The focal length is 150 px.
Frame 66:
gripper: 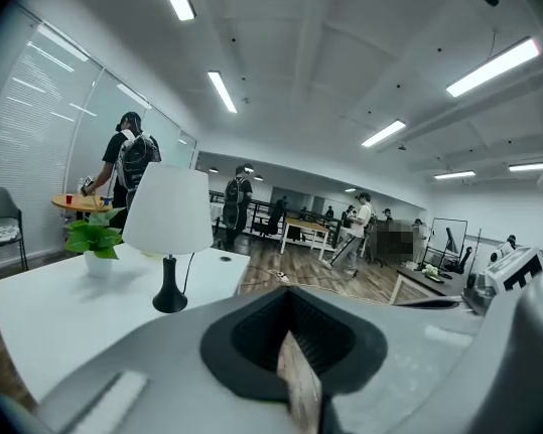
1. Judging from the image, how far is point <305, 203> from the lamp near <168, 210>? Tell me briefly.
Roughly 442 cm in a straight line.
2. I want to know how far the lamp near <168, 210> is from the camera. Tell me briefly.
Approximately 27 cm.
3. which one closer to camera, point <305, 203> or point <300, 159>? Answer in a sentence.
That would be point <300, 159>.
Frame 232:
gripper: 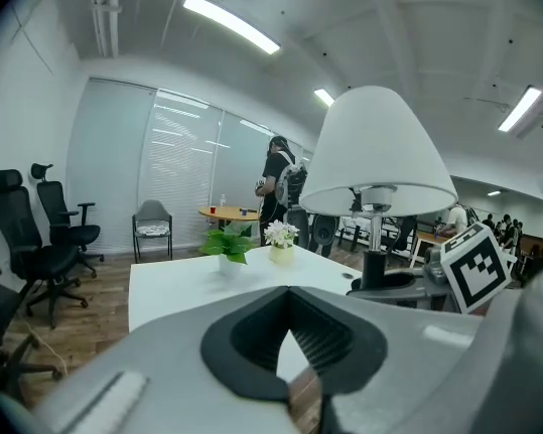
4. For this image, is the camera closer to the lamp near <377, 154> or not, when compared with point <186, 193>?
Yes
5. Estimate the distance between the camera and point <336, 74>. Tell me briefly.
197 cm, roughly.
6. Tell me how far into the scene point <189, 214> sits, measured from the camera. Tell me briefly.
Somewhere near 224 cm.
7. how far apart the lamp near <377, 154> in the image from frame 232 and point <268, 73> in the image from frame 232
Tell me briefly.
Roughly 335 cm.
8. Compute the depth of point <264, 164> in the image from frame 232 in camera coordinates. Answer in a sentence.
I'd say 292 cm.
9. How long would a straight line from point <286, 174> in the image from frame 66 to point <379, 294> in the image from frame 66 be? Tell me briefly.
~381 cm
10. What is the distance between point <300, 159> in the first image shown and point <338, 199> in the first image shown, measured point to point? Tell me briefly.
179 cm or so.
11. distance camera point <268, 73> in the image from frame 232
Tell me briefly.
Roughly 219 cm from the viewpoint.
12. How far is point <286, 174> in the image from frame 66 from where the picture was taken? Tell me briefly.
Close to 448 cm.
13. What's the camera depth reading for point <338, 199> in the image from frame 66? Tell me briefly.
Somewhere near 441 cm.
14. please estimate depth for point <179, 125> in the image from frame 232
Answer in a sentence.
Its depth is about 182 cm.
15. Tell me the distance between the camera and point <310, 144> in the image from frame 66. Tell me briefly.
Around 364 cm.
